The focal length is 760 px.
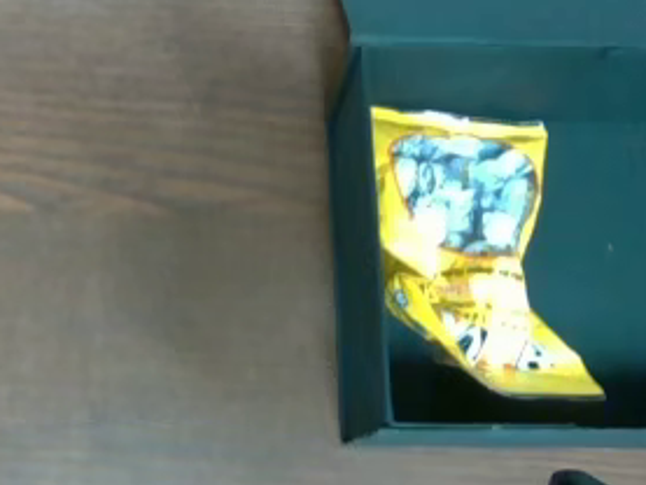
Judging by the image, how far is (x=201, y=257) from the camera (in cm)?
40.4

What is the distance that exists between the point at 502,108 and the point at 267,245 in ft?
0.480

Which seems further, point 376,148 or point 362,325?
point 376,148

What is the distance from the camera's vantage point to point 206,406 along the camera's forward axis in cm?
38.0

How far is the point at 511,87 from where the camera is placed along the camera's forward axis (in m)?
0.415

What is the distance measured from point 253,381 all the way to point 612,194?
0.738ft

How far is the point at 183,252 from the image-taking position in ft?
1.323

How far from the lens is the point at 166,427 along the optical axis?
373 millimetres

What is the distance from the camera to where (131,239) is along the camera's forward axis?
40.1 cm

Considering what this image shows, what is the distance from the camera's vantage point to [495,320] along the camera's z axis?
14.52 inches

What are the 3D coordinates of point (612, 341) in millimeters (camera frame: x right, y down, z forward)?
(146, 51, 425)

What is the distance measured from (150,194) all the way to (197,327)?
7.9 centimetres

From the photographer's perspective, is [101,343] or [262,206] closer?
[101,343]

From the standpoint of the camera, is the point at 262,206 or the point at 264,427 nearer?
the point at 264,427

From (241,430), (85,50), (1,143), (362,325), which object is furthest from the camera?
(85,50)

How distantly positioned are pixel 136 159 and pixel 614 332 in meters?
0.270

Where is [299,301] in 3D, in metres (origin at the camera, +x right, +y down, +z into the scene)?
(-0.014, 0.031, 0.405)

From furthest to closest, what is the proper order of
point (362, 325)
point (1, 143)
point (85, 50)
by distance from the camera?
point (85, 50), point (1, 143), point (362, 325)

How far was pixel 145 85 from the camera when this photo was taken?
0.432 meters

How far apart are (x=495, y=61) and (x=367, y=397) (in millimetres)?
176

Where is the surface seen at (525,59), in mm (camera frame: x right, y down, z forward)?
(95, -89, 391)

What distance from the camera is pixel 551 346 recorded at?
379mm

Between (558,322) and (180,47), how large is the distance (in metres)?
0.259
